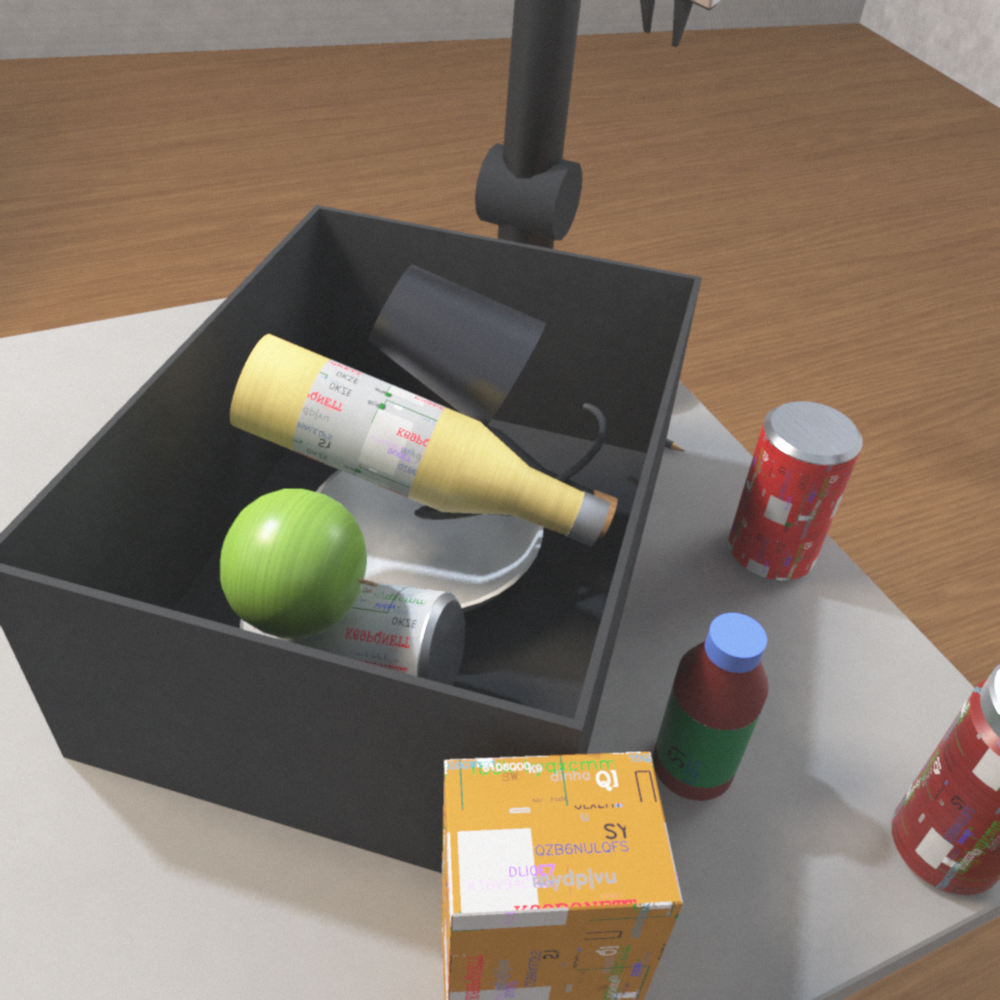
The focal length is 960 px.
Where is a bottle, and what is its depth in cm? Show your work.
Position in the image: (712, 709)
Edges: (670, 692), (757, 719)
Span in pixels = √((757 − 670)² + (719 − 692)²) = 91 px
Actual span ≈ 4.9 cm
Depth = focal length × actual span / span in pixels = 960 × 4.9 / 91 = 51.7 cm
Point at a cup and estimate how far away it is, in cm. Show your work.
Position in the image: (455, 341)
Edges: (385, 303), (517, 376)
Span in pixels = √((517 − 385)² + (376 − 303)²) = 151 px
Actual span ≈ 9.5 cm
Depth = focal length × actual span / span in pixels = 960 × 9.5 / 151 = 60.4 cm
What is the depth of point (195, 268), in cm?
235.3
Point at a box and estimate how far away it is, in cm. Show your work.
Position in the image: (555, 878)
Edges: (442, 876), (676, 876)
Span in pixels = 676 − 442 = 234 px
Actual span ≈ 9.2 cm
Depth = focal length × actual span / span in pixels = 960 × 9.2 / 234 = 37.7 cm
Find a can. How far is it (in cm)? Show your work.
Position in the image: (793, 489)
Edges: (765, 577), (822, 404)
Span in pixels = √((822 − 765)² + (577 − 404)²) = 182 px
Actual span ≈ 13.1 cm
Depth = focal length × actual span / span in pixels = 960 × 13.1 / 182 = 69.1 cm
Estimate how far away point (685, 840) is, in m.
0.557
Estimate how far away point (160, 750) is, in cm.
53.3
